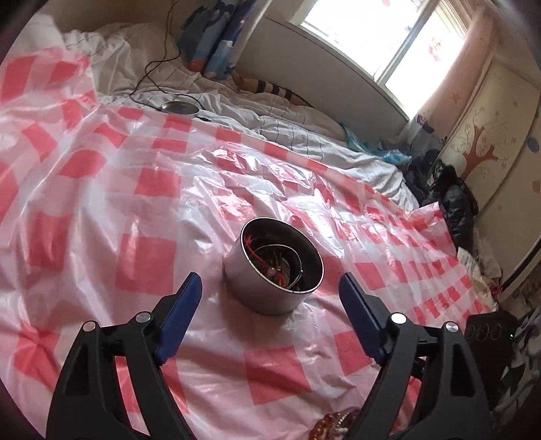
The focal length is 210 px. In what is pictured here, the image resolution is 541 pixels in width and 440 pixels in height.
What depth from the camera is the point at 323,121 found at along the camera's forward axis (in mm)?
896

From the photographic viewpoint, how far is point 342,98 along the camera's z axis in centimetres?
94.6

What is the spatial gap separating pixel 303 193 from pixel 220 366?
0.34 metres

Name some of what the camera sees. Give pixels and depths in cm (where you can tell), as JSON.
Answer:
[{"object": "red-and-white checked plastic sheet", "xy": [142, 189], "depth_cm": 20.8}, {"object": "round silver disc", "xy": [179, 107], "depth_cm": 43.1}, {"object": "round metal tin", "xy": [257, 291], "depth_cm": 17.9}, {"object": "wardrobe", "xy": [497, 135]}, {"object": "black cable", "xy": [147, 74]}]

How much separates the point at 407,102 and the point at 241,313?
5.246ft

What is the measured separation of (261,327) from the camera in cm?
18.0

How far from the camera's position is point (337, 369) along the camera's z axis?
0.559 feet

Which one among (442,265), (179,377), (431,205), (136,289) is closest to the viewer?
(179,377)

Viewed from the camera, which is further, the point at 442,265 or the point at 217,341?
the point at 442,265

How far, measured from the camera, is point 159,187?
0.22m

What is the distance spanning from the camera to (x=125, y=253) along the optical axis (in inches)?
5.93

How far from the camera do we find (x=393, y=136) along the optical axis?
114.3 centimetres

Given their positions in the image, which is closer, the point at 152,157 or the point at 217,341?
the point at 217,341

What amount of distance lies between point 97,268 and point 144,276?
0.04 m

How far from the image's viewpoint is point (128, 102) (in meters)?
0.35

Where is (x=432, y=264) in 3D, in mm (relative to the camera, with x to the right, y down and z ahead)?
(527, 139, 506)

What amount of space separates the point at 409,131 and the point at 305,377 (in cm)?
145.6

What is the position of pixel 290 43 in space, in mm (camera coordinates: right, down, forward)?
(104, -826, 708)
